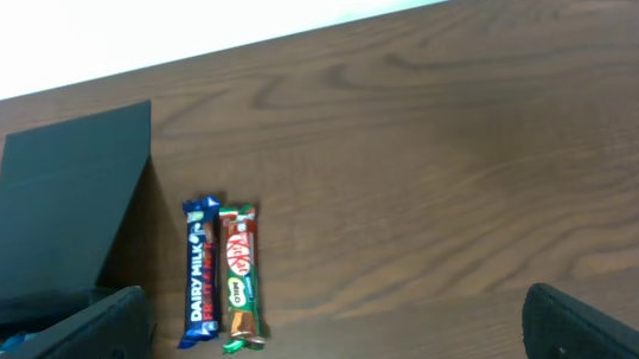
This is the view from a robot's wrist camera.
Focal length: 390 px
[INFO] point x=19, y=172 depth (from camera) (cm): 49
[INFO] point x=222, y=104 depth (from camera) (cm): 48
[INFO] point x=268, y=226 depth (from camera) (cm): 41
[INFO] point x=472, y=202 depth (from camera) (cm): 38
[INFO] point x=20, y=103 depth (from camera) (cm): 53
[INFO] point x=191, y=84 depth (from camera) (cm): 50
